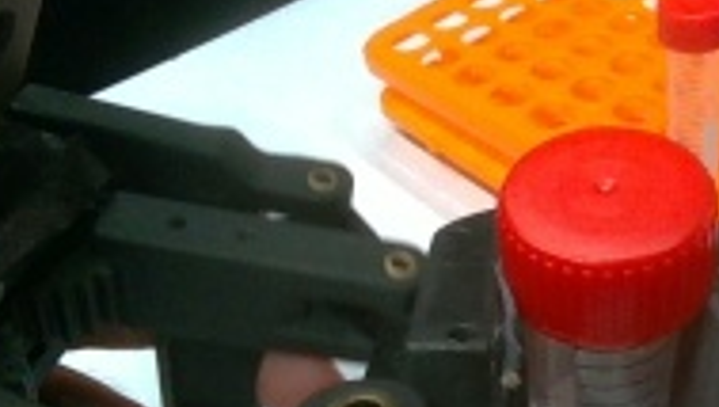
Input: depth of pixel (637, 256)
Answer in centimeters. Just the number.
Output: 6.9
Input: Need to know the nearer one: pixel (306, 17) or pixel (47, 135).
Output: pixel (47, 135)
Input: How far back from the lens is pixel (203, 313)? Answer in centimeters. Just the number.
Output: 12.7
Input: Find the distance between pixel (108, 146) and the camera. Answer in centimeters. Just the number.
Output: 13.7
